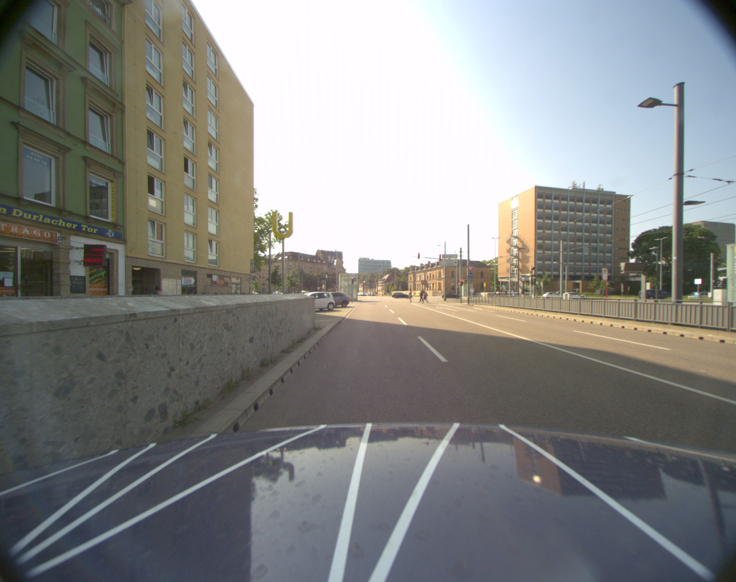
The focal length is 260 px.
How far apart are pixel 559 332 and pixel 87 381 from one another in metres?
12.3

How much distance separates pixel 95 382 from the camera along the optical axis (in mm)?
1970

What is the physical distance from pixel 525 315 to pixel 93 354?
1964cm

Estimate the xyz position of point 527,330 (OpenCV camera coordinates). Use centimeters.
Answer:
(630, 145, 1034)

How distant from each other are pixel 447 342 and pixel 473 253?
24184 millimetres

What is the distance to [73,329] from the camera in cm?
206

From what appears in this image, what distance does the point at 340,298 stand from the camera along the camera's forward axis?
79.4ft

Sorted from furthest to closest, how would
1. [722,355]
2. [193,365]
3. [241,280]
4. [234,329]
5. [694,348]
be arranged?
[241,280]
[694,348]
[722,355]
[234,329]
[193,365]

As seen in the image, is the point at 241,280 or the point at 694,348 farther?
the point at 241,280

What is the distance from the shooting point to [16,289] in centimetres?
991

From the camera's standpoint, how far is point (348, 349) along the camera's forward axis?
7431 mm

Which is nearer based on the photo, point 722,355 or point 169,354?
point 169,354

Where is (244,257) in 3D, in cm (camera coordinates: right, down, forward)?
(-1309, -384, 2715)

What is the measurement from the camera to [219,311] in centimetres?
396

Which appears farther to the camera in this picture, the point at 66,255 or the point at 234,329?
the point at 66,255

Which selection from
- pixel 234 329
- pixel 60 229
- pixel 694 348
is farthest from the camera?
pixel 60 229

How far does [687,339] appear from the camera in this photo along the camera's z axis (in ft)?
28.2

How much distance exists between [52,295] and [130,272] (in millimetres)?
3448

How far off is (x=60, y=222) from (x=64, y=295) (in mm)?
3114

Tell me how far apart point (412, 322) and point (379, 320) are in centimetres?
194

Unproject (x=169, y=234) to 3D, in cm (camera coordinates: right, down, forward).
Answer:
(-1310, -389, 1691)

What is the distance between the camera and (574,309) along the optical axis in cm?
1416

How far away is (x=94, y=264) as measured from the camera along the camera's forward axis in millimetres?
11663
